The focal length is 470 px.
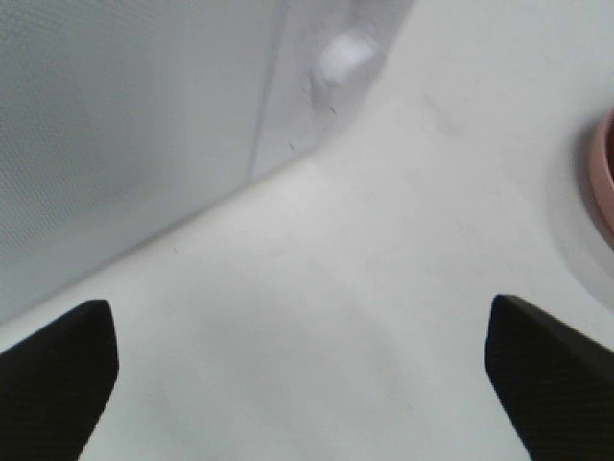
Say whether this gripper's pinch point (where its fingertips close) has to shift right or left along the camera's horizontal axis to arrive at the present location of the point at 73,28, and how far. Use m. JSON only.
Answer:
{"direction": "left", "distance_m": 0.066}

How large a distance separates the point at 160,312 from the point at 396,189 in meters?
0.182

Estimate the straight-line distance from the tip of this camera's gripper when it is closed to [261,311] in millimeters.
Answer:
171

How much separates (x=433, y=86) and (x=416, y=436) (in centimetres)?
26.8

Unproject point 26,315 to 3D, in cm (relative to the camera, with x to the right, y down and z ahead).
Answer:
(-15.6, 5.9, 26.8)

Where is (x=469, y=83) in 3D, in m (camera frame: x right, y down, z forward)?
(0.140, -0.108, 0.407)

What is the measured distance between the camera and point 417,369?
0.289m

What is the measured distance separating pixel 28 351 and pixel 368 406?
0.729 feet

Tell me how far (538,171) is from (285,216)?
0.206 meters

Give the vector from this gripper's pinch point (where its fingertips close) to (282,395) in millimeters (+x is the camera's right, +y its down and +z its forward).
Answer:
(-13, 73, 148)

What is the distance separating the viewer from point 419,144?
1.210ft

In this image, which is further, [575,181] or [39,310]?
[575,181]

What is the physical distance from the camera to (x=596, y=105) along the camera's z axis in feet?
1.365

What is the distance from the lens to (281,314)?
28.9 centimetres

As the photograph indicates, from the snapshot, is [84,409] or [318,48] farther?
[318,48]

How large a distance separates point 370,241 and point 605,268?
6.77 inches

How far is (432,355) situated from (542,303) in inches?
3.56

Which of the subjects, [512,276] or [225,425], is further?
[512,276]

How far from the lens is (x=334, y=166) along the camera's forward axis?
347mm

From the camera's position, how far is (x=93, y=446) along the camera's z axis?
242 millimetres

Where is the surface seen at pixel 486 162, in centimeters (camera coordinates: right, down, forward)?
(14.1, -3.6, 37.0)

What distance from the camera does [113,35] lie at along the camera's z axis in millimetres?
146

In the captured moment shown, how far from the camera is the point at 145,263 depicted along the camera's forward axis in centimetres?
29.1

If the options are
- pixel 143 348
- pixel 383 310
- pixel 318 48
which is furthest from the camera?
pixel 383 310

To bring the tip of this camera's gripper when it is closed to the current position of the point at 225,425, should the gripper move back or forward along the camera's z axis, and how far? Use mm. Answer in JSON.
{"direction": "forward", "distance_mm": 133}

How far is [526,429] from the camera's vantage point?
105 millimetres

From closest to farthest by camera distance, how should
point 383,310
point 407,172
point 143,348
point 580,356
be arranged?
1. point 580,356
2. point 143,348
3. point 383,310
4. point 407,172
